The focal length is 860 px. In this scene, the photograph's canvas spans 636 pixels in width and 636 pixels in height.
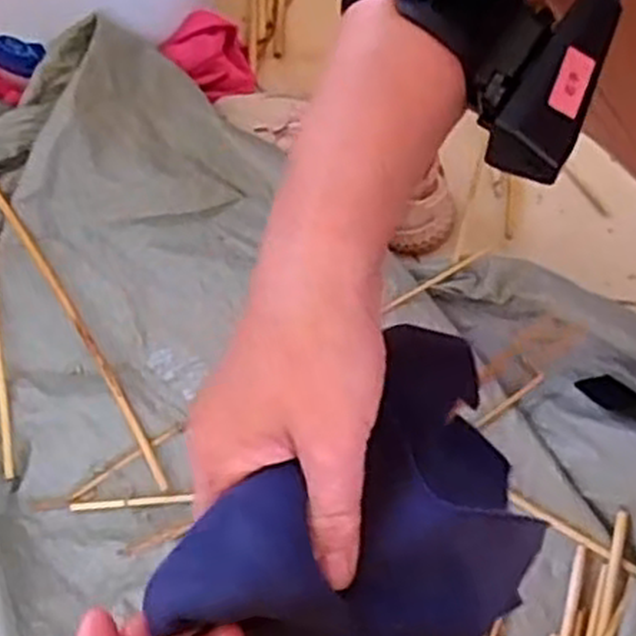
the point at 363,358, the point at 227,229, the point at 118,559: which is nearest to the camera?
the point at 363,358

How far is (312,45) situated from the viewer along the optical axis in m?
0.84

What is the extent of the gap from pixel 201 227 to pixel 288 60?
200 mm

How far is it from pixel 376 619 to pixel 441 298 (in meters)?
0.45

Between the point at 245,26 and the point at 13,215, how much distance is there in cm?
28.6

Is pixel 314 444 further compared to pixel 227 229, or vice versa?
pixel 227 229

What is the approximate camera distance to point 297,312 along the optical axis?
28.2 cm

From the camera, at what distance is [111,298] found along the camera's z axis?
73.5 centimetres

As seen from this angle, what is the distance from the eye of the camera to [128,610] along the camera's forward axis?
657mm

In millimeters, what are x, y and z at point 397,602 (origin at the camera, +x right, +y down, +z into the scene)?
(29, 104, 312)

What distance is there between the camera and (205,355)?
730 mm

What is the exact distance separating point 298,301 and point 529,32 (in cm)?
13.0

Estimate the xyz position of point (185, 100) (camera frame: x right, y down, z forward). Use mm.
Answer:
(-112, -184, 750)

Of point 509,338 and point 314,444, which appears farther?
point 509,338

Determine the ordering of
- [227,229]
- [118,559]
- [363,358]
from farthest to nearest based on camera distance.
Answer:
[227,229], [118,559], [363,358]

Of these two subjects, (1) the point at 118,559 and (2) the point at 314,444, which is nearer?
(2) the point at 314,444

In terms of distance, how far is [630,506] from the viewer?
0.65 m

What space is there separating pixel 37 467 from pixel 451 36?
21.25 inches

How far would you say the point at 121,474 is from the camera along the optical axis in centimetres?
70.5

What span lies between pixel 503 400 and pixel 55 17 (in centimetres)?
47.3

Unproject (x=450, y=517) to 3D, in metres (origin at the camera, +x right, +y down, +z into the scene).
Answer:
(0.047, 0.071, 0.302)

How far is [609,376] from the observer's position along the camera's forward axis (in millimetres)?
697

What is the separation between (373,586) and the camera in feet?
1.01
